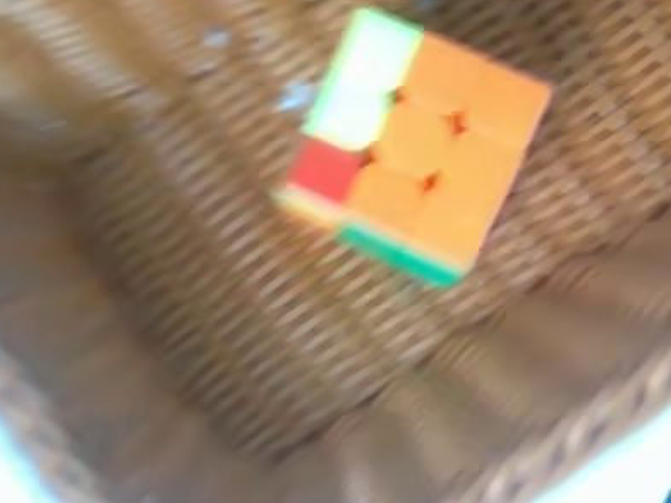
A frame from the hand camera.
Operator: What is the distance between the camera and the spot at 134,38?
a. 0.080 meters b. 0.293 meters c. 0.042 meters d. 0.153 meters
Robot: b. 0.293 meters
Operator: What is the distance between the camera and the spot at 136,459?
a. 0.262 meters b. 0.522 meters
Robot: a. 0.262 meters
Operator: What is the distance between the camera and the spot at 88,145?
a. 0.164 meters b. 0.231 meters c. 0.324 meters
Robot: c. 0.324 meters
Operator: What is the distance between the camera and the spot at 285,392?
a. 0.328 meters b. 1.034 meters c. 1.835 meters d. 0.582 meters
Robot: a. 0.328 meters
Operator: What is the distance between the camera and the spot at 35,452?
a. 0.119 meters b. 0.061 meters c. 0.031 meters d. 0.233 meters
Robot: d. 0.233 meters
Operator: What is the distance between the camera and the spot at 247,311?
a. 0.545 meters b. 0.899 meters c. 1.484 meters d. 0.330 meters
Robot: d. 0.330 meters
